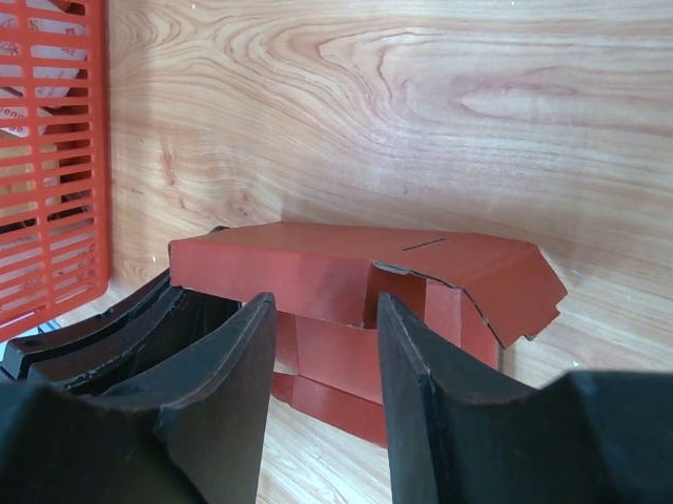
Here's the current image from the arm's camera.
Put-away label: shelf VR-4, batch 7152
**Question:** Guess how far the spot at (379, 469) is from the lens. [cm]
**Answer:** 28.4 cm

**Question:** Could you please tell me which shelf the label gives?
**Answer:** Shelf VR-4

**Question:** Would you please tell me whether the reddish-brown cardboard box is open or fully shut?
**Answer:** Partly open

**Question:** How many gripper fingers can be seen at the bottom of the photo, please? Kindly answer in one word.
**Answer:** Two

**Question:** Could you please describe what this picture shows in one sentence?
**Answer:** A dark two-fingered gripper is positioned over a reddish-brown cardboard box with its lid partly raised, on a light wood-grain surface beside a red slatted plastic basket and a black object.

